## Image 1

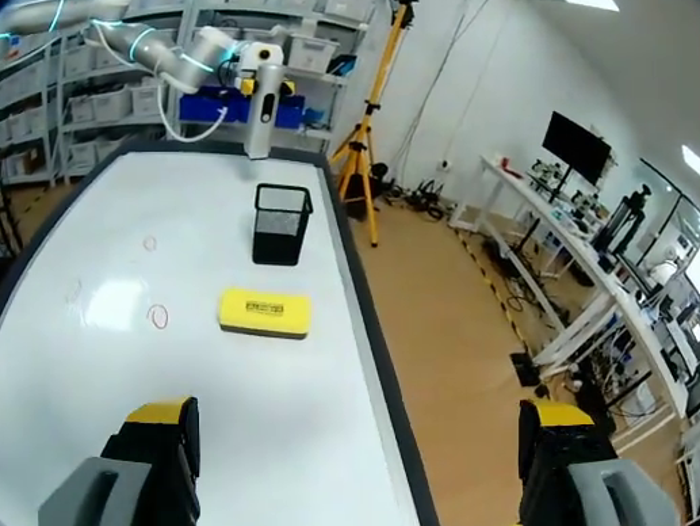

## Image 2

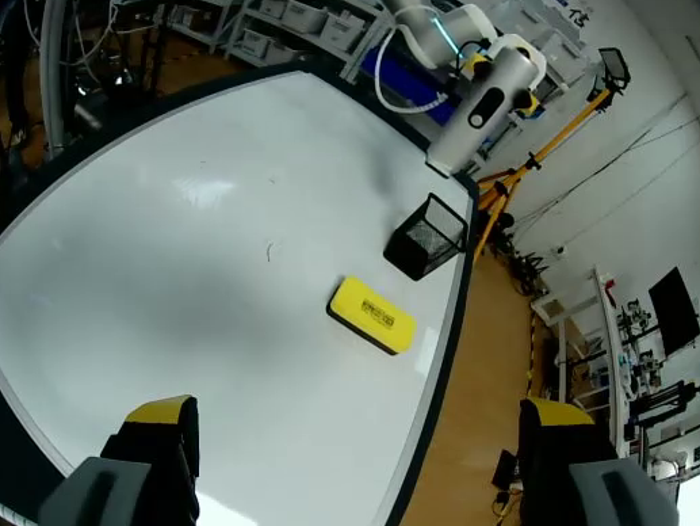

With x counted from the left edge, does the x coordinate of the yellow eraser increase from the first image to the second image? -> yes
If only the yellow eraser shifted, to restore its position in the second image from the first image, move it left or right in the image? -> right
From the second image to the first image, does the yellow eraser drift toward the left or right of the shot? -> left
